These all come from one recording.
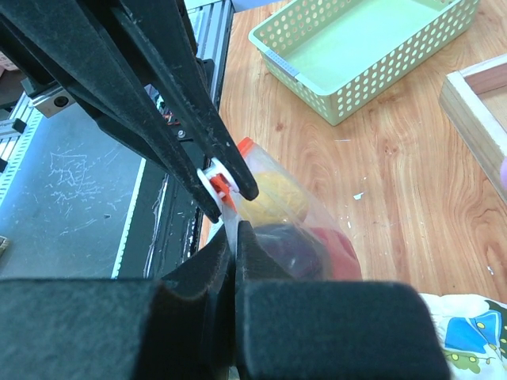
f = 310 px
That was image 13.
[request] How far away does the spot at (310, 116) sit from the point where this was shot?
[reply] 49.6 cm
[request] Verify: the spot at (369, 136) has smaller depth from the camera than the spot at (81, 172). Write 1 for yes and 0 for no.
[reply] 1
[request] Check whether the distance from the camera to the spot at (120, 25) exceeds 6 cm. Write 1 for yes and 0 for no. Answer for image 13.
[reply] 1
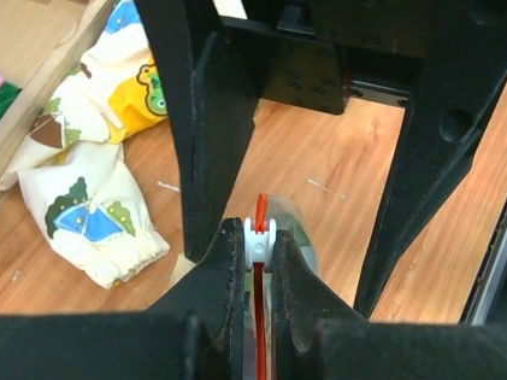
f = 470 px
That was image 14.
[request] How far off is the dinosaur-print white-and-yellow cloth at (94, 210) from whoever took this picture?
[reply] 40.9 cm
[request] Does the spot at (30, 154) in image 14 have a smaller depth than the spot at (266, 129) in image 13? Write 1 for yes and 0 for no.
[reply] 1
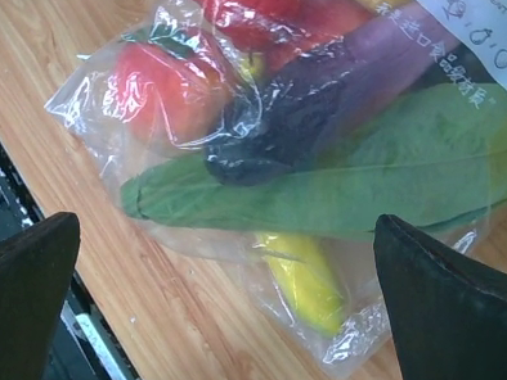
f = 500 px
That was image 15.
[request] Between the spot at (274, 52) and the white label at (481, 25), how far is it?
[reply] 9.9 cm
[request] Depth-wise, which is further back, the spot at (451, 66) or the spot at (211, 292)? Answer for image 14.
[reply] the spot at (451, 66)
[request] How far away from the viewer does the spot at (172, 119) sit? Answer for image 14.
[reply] 16.3 cm
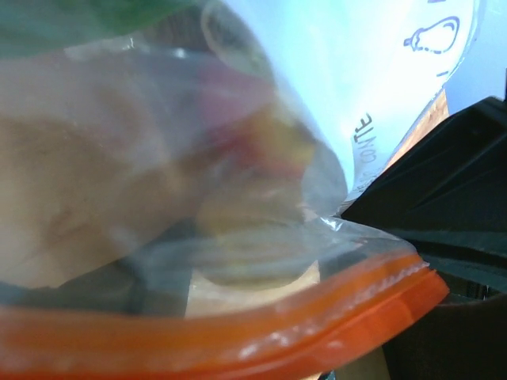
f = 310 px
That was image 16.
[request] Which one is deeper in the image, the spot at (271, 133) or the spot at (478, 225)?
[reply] the spot at (271, 133)
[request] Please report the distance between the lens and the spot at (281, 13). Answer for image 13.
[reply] 51.2 cm
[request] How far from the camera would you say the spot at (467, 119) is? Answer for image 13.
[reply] 37.5 cm
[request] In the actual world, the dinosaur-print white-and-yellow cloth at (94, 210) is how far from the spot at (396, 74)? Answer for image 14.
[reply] 30.5 cm
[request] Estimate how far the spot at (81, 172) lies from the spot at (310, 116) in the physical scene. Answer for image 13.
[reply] 45.2 cm
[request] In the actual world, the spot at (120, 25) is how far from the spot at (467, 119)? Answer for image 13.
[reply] 41.7 cm
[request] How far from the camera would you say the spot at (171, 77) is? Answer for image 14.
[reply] 15.5 cm
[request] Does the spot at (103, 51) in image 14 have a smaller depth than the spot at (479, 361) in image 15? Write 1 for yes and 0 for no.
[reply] 0
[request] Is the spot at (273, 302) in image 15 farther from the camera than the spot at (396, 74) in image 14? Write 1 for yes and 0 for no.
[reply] 1
